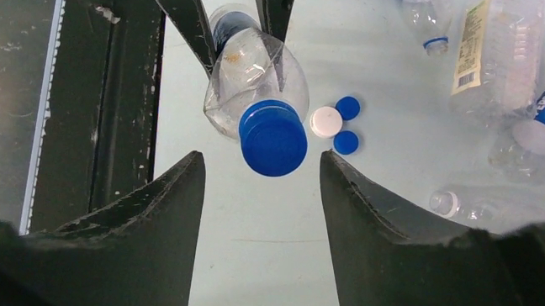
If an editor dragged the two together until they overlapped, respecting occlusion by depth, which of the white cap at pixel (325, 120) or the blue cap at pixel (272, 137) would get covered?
the white cap
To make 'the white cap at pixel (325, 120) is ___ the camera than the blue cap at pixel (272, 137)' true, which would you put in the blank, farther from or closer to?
farther from
